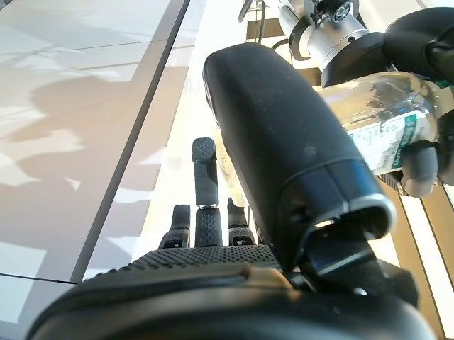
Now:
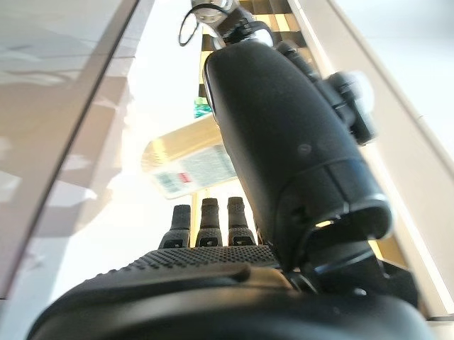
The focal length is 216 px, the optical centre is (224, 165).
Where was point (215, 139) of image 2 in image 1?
hidden
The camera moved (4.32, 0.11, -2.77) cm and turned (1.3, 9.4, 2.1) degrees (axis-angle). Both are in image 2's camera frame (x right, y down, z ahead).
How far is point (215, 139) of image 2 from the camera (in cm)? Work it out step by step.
In image 1: hidden, so can't triangulate
Estimated depth ~ 17.8 cm
